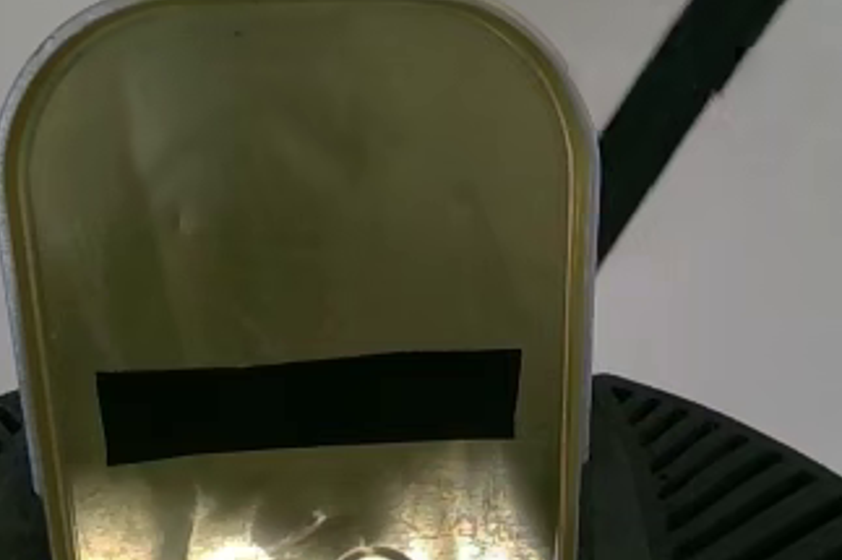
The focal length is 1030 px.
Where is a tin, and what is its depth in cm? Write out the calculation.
Pixel: (301, 235)
Opposite edges: (27, 440), (587, 440)
Apparent size = 587 − 27 = 560 px
Actual size ≈ 5.5 cm
Distance = focal length × actual size / apparent size = 1030 × 5.5 / 560 = 10.1 cm
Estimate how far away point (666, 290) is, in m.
0.251
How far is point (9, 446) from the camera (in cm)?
10.4
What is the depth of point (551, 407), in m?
0.104
